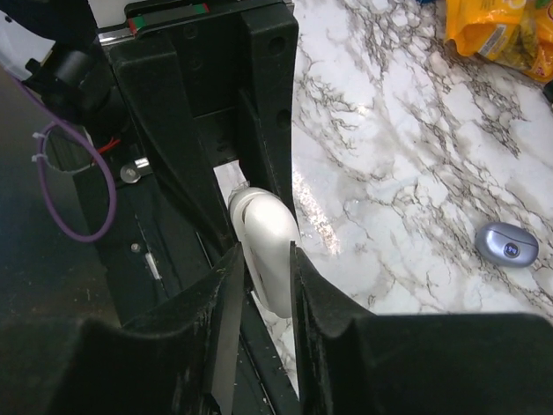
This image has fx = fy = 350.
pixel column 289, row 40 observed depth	13.5 centimetres
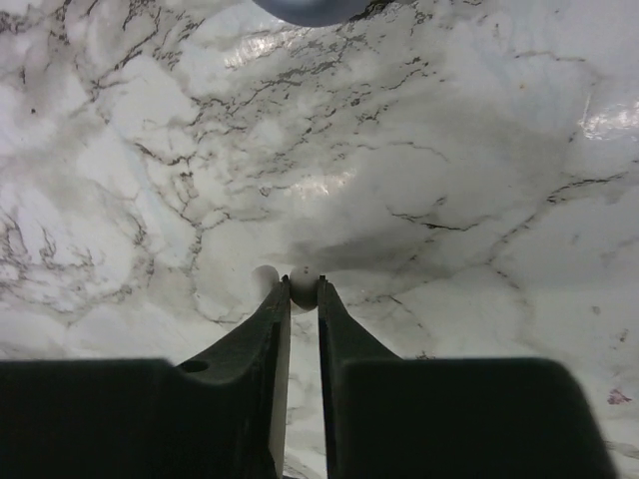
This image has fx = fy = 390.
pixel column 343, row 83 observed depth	12.2 centimetres
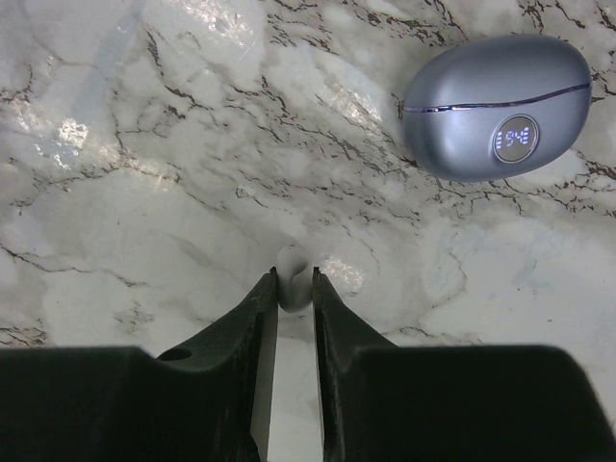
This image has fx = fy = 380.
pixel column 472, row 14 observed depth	13.5 centimetres
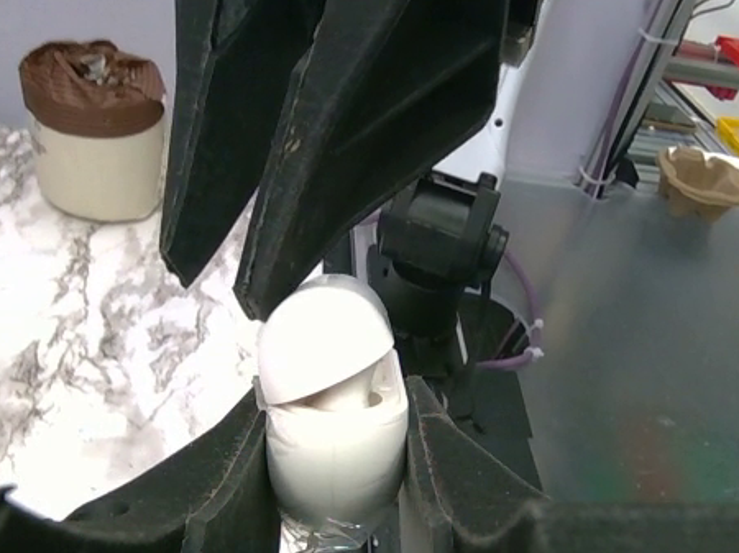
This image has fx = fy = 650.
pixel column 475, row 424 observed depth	47.1 centimetres
